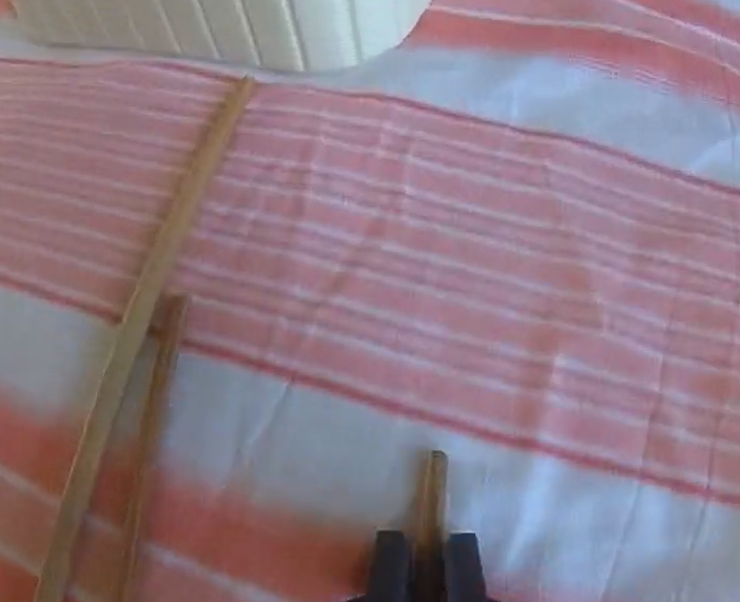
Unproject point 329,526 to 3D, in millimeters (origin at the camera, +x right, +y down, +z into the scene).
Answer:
(-9, 45, 125)

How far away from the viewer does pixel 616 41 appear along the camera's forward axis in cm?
17.4

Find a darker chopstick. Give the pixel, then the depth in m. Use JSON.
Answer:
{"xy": [431, 493], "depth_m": 0.125}

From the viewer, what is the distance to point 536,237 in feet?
0.488

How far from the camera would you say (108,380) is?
0.144m

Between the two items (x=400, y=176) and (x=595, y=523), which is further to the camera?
(x=400, y=176)

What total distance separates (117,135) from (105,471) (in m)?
0.100

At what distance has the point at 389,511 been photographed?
12.5cm

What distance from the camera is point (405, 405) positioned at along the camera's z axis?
13.5cm

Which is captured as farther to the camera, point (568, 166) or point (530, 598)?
point (568, 166)

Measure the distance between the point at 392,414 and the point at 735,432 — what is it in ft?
0.246

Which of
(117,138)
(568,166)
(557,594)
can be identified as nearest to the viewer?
(557,594)

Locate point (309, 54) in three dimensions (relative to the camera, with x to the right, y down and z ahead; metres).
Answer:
(-0.018, -0.069, 0.173)

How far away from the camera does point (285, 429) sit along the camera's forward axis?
0.444ft

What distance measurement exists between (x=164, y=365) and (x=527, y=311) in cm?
8.3

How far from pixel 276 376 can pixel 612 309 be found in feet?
0.250

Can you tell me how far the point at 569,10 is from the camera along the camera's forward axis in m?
0.182

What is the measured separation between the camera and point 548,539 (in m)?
0.119
